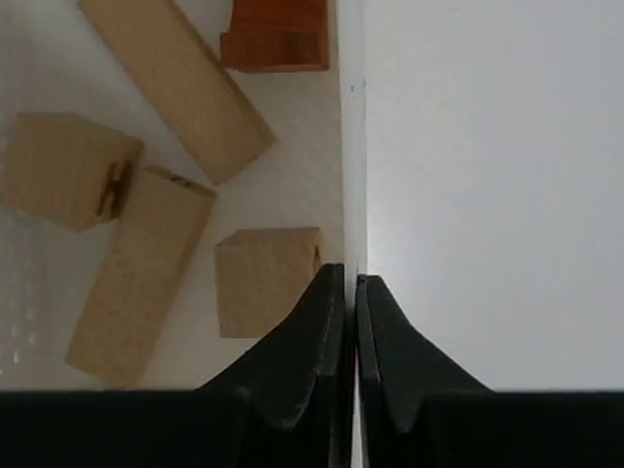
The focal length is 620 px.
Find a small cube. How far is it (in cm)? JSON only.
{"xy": [70, 163], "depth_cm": 21.6}
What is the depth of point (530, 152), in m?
0.295
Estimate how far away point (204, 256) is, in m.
0.245
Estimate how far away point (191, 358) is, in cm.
24.9
